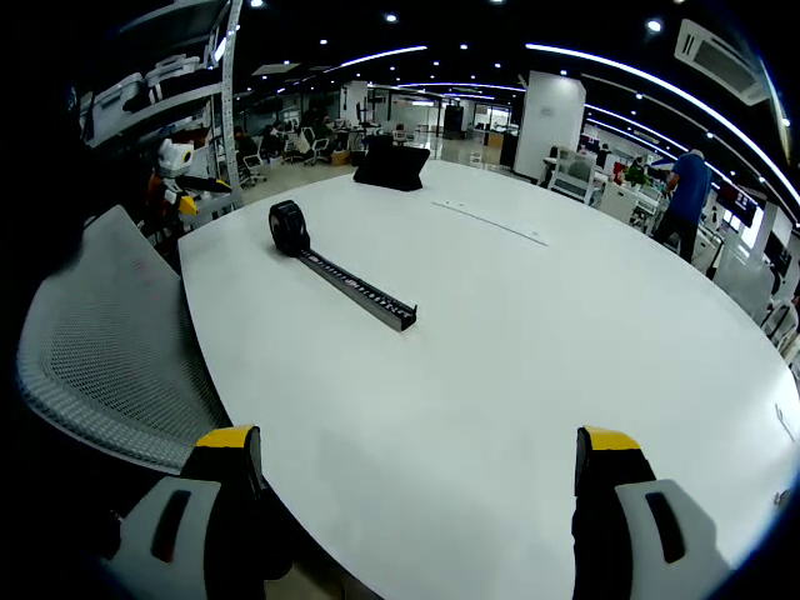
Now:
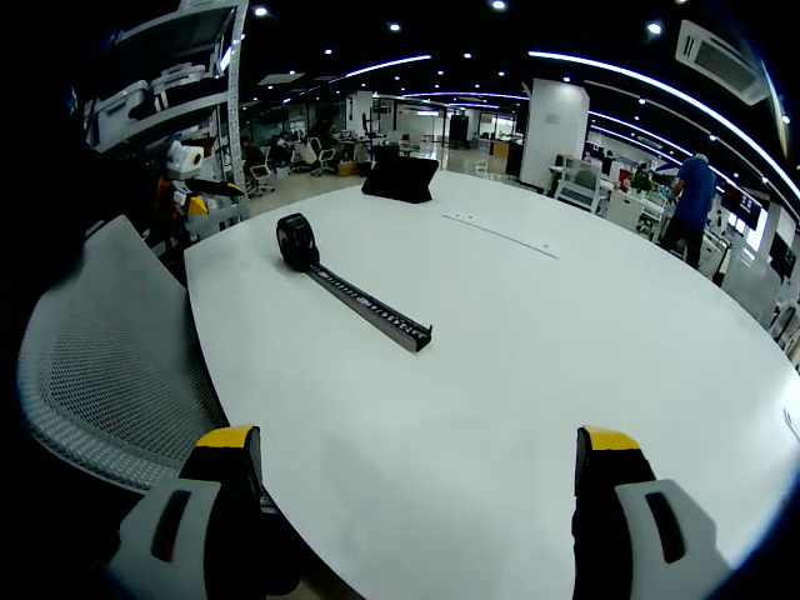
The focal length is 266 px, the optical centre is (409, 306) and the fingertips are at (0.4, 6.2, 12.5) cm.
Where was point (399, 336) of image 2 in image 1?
[385, 316]
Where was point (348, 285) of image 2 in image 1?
[337, 268]
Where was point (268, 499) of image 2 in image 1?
[267, 486]
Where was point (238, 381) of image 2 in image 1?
[234, 372]
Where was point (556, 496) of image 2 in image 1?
[555, 495]
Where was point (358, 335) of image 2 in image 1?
[348, 320]
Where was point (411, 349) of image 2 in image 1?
[397, 329]
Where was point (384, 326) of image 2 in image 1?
[372, 308]
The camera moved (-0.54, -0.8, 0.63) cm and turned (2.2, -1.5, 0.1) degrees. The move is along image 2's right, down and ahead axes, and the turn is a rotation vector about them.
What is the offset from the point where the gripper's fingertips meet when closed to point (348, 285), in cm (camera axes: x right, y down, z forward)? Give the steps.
Match in image 1: (337, 268)
Lens distortion: small
With the camera's turn undone = (337, 268) rotated by (-2.2, 1.5, -0.1) degrees = (345, 279)
Shift in y = 279 - 285 = -6 px, too small to triangulate
Estimated depth ≈ 36.0 cm
Right of the camera ≈ -8.5 cm
Down from the camera ≈ -2.9 cm
Offset = (right, down, depth) - fingertips = (-8.5, -2.9, 36.0) - (0.4, 6.2, 12.5) = (-8.9, -9.1, 23.5) cm
Would closing now pinch that exact spot? no
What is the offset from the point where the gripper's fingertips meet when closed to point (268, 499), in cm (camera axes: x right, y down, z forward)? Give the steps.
Match in image 1: (267, 486)
Lens distortion: too large to triangulate
Estimated depth ≈ 15.3 cm
Right of the camera ≈ -11.8 cm
Down from the camera ≈ 16.1 cm
Offset = (right, down, depth) - fingertips = (-11.8, 16.1, 15.3) - (0.4, 6.2, 12.5) = (-12.2, 9.9, 2.8) cm
Would closing now pinch that exact spot? no
